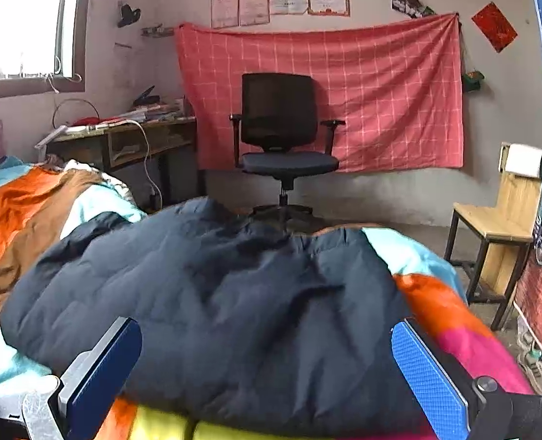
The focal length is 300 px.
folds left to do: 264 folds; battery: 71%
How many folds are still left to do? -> 264 folds.
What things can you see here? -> Dark padded item, colourful bedding, office chair, desk, hanging cloth, window, wooden seat, wall papers, gripper fingers.
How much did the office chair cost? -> I can't tell the chair's price from a photo.
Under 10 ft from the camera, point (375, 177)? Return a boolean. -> true
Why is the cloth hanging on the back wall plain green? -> It isn't green; the hanging cloth is red with a pattern of thin pale lines.
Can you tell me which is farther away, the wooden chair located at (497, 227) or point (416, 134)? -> point (416, 134)
